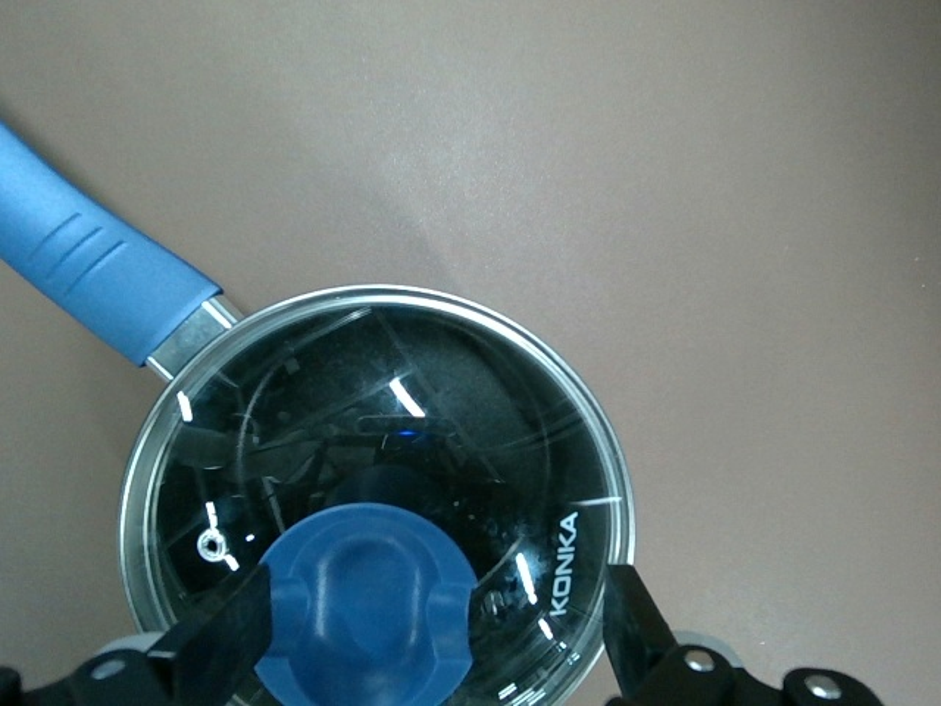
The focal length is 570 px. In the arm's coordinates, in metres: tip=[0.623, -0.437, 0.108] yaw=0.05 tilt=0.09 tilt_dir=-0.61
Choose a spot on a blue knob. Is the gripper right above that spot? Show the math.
Blue knob: pixel (368, 603)
Where the gripper would land: (439, 574)
Offset right in the image ≈ -0.019 m
Offset up in the image ≈ 0.001 m
Image right, in the arm's axes = (cos(yaw), sin(yaw)) = (cos(0.05), sin(0.05)) = (0.999, 0.050)
Image up, in the arm's axes = (-sin(yaw), cos(yaw)) = (-0.050, 0.999)
Move = offset right × image right + offset up × image up = -0.019 × (0.999, 0.050) + 0.001 × (-0.050, 0.999) = (-0.019, 0.000) m
Goal = tip + move = (0.623, -0.437) + (-0.019, 0.000) = (0.604, -0.437) m
Length of the move = √((-0.019)² + 0.000²) = 0.019 m
Lined up (within 0.02 m)? 0.019 < 0.02, so yes
